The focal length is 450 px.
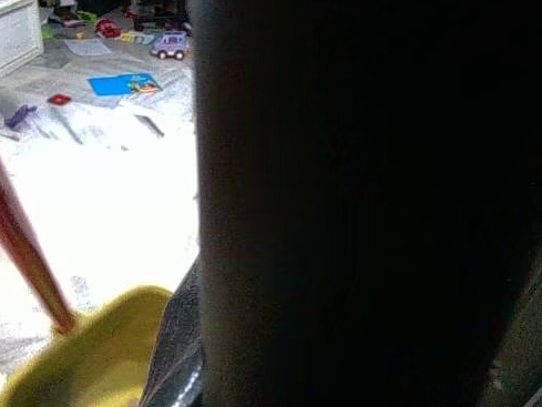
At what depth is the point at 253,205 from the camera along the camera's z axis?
0.201 feet

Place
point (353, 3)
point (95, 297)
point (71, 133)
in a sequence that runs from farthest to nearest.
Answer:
point (71, 133)
point (95, 297)
point (353, 3)

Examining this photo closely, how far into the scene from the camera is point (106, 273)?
892 mm

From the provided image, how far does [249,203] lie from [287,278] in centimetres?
1.2

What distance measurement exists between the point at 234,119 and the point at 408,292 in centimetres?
3.2

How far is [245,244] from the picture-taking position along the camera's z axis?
0.06 m

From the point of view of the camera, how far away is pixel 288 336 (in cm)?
6.6

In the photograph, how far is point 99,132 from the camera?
4.185 feet

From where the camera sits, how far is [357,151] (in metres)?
0.05

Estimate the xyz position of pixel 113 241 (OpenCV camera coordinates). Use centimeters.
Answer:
(-33.9, 8.1, 95.6)

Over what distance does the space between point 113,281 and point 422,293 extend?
0.90 meters

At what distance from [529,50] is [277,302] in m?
0.04

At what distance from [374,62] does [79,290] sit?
2.987ft

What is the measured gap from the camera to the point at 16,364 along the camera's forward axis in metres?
0.75

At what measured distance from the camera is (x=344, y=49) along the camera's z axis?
51 millimetres

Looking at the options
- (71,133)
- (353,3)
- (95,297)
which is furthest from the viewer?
(71,133)

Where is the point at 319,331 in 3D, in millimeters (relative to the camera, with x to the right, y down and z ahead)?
(7, 18, 65)

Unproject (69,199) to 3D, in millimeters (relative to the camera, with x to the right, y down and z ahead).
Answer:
(-478, -11, 1040)

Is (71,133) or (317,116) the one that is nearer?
(317,116)

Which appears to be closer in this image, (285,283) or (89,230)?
(285,283)

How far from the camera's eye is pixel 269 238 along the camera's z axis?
61 mm
